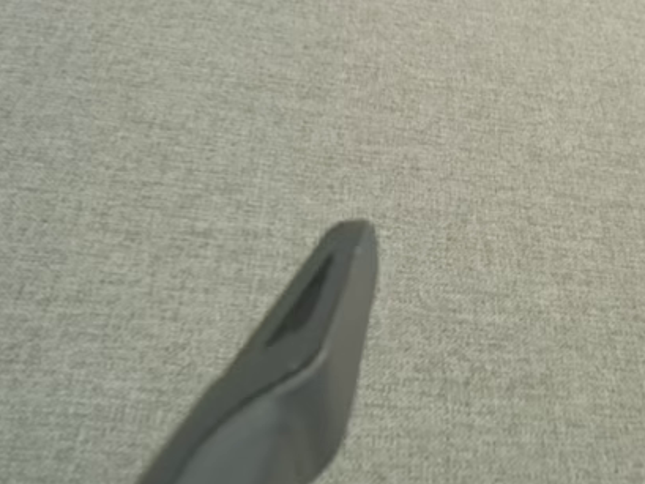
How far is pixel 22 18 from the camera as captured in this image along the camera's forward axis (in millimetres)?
252

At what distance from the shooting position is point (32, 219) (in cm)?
19.9

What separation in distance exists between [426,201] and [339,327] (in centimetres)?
12.7

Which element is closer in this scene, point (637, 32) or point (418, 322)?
point (418, 322)

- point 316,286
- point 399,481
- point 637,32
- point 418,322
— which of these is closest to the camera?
point 316,286

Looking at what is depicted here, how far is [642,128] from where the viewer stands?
0.24 m

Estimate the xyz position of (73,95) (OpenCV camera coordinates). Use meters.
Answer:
(-0.067, -0.041, 0.229)

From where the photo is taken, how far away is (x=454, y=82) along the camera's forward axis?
9.72 inches

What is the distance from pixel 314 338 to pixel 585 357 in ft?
0.38

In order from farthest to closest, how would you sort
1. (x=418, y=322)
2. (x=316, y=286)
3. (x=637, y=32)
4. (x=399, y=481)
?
(x=637, y=32), (x=418, y=322), (x=399, y=481), (x=316, y=286)

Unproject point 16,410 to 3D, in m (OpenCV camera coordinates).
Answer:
(-0.059, 0.033, 0.169)

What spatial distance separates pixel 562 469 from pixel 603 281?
0.181 feet

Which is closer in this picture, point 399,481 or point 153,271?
point 399,481

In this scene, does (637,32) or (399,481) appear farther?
(637,32)

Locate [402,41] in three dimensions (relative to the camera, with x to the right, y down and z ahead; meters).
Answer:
(0.028, -0.069, 0.261)

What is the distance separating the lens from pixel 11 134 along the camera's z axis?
217 mm

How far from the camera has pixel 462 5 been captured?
0.28 m

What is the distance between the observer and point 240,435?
77 millimetres

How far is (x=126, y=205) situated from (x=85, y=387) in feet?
0.16

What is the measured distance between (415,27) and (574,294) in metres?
0.12

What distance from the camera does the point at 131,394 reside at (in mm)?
172

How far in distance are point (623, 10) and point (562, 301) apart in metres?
0.17

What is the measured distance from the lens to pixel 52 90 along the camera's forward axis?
230 mm
